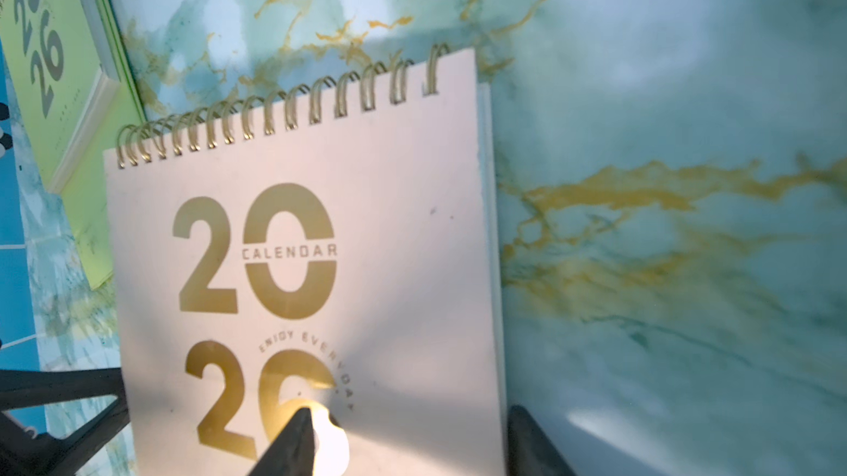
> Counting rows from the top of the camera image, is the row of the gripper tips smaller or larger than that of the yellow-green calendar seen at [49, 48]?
larger
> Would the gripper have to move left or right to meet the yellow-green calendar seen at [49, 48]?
left
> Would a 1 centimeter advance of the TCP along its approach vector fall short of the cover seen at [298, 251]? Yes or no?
yes
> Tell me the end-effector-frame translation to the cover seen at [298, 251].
left by 3.0 centimeters, up by 3.3 centimeters, forward by 2.8 centimeters
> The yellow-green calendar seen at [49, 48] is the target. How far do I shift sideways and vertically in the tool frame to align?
left by 22.2 centimeters, up by 7.6 centimeters
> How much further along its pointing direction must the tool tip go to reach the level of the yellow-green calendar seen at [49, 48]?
approx. 18.5 centimeters
